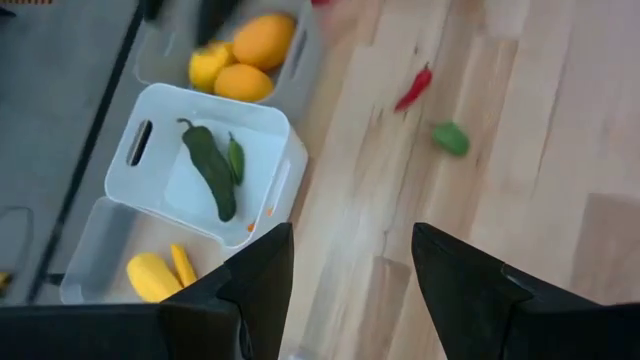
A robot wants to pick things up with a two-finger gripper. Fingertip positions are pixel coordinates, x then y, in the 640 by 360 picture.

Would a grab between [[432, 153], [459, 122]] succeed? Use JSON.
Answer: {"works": true}

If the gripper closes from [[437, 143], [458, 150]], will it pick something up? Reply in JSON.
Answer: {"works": false, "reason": "too_narrow"}

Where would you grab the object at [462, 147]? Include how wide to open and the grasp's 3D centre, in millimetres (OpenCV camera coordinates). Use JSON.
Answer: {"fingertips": [[435, 157], [465, 126]], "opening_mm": 44, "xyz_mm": [131, -42, 332]}

